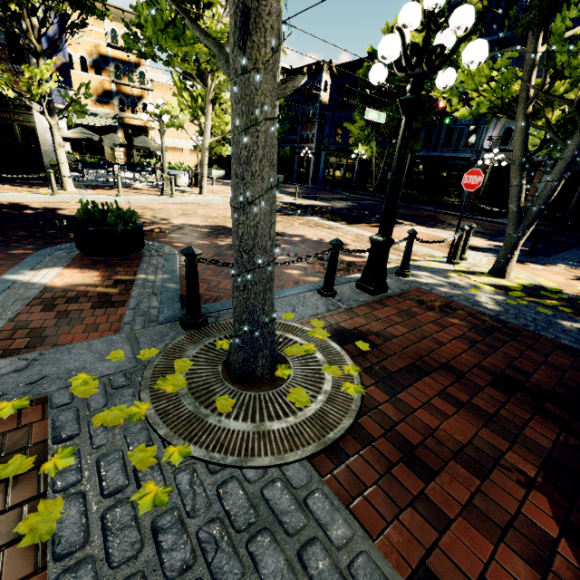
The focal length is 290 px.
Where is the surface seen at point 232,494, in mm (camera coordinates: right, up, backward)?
(-319, -1131, -1605)

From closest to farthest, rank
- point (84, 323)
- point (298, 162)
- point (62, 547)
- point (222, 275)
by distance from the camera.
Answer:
point (62, 547) < point (84, 323) < point (222, 275) < point (298, 162)

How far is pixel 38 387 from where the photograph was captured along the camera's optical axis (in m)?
2.17

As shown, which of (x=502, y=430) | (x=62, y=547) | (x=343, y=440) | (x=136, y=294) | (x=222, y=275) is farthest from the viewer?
(x=222, y=275)

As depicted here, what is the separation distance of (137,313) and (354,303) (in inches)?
110

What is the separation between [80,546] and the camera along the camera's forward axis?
1.33 m

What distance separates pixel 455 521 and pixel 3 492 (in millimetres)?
2446

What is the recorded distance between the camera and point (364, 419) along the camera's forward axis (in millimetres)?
2213

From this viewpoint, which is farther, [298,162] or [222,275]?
[298,162]

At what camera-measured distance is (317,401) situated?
2.30 meters

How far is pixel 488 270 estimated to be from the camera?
20.9 feet

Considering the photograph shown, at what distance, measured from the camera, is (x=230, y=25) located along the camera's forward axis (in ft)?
5.44

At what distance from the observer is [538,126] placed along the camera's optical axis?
515cm

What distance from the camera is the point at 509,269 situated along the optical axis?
5.83 metres

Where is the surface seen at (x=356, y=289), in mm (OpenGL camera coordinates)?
(1060, 7, -4613)

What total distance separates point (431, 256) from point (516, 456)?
649 cm

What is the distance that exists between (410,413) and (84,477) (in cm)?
222

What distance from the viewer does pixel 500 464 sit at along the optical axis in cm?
197

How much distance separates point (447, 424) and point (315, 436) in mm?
1067

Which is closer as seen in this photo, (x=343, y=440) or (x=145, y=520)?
(x=145, y=520)

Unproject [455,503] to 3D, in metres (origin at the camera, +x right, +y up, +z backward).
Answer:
(0.97, -1.25, -1.70)

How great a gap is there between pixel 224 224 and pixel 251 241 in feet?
24.3

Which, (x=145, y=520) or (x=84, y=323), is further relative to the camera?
(x=84, y=323)
